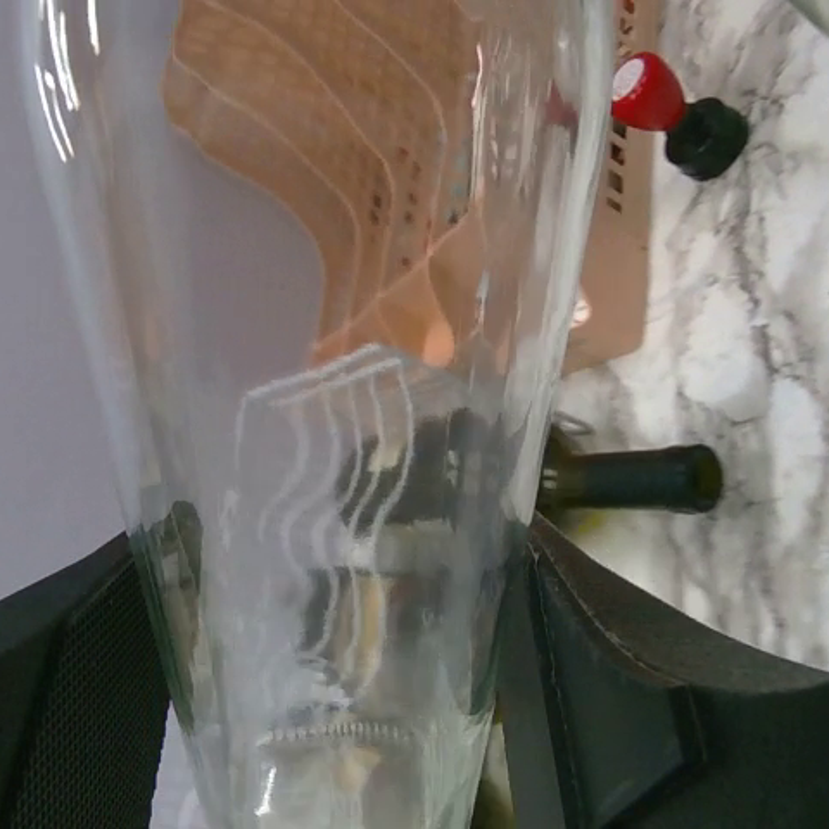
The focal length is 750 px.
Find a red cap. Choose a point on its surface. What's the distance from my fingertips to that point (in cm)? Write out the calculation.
Where the fingertips would meet: pixel (341, 518), depth ≈ 14.9 cm
Red cap: pixel (648, 102), depth ≈ 38.5 cm
Forward = object depth − fingertip depth = 38.5 − 14.9 = 23.6 cm
Right of the fingertips ≈ 14.7 cm
Down from the fingertips ≈ -18.5 cm
Distance = √(forward² + right² + down²) = √(23.6² + 14.7² + (-18.5)²) = 33.4 cm
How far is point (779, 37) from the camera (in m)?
0.408
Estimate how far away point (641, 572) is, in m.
0.377
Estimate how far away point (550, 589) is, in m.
0.097
